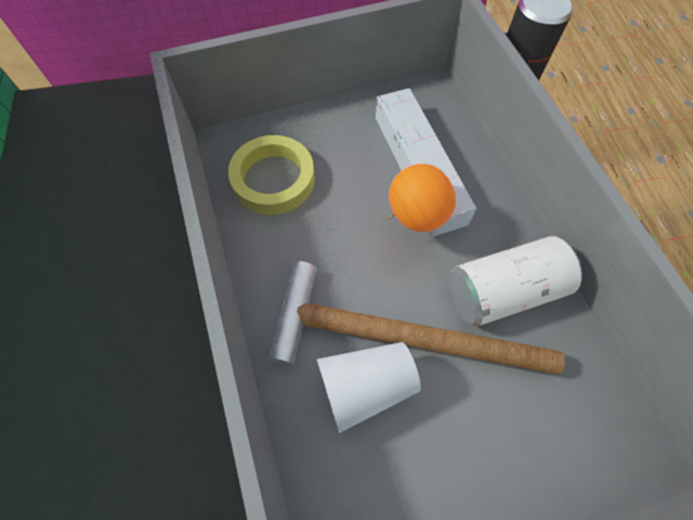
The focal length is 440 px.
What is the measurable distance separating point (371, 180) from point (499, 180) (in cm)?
16.5

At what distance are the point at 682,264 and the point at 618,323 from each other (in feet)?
3.651

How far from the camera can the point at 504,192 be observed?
0.564 metres

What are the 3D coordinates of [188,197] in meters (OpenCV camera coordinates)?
(-0.150, -0.059, 0.420)

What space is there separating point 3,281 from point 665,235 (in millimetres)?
1614

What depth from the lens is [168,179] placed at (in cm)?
57.4

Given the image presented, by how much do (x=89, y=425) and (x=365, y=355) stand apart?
288 millimetres

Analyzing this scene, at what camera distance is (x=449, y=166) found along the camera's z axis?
53.2 cm

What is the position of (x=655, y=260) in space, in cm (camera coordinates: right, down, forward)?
(27.5, 0.0, 39.3)

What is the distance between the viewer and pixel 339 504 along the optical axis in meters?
0.413

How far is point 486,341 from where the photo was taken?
0.455 metres

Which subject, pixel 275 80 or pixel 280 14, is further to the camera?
pixel 280 14

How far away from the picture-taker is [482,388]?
459 mm

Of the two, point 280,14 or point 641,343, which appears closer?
point 641,343

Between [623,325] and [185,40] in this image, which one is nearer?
[623,325]

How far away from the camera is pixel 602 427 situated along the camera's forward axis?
44.3 centimetres

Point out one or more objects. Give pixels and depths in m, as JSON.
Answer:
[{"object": "hammer", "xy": [393, 332], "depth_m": 0.459}, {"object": "cup", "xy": [368, 381], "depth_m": 0.397}, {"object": "can", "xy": [538, 30], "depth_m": 0.542}]

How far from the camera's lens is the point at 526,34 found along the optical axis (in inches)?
21.74
